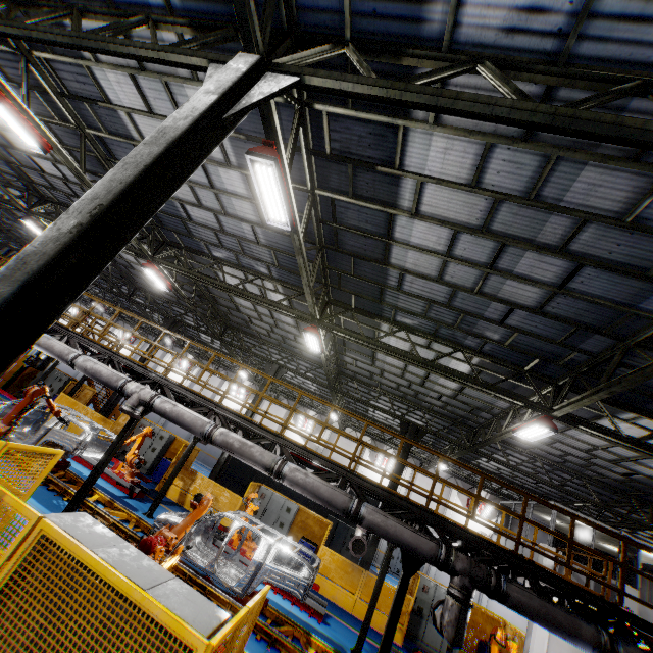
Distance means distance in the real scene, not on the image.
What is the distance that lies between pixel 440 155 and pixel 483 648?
1775 centimetres

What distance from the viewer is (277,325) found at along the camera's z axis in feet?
54.4

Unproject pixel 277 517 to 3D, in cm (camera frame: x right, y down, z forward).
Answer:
(-235, 909, 1552)

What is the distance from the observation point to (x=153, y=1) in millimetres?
5641

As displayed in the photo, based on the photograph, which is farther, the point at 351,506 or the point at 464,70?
the point at 351,506

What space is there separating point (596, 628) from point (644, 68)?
355 inches

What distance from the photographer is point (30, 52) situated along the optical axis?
7922 mm

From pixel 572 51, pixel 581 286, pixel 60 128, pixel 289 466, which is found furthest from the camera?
pixel 60 128

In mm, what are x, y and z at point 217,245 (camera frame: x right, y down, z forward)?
(-4035, -3012, 12125)

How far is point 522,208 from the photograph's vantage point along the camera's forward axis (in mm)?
5824

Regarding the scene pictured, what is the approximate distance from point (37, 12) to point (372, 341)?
10995 mm

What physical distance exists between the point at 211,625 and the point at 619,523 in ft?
68.5

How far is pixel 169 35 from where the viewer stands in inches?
237

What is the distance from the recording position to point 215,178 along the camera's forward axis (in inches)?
351

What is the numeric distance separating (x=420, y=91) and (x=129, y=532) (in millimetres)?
12023

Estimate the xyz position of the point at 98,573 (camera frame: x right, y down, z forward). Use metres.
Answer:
(-2.02, 2.19, 2.89)

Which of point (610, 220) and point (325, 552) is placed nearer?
point (610, 220)

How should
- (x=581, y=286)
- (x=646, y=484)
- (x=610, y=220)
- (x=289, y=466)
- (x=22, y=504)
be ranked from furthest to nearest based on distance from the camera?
(x=646, y=484)
(x=289, y=466)
(x=581, y=286)
(x=610, y=220)
(x=22, y=504)

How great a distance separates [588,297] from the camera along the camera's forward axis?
22.1 feet

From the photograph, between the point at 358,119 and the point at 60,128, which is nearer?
the point at 358,119

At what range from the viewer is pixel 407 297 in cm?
963

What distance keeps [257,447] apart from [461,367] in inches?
303

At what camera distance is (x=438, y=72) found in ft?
13.9
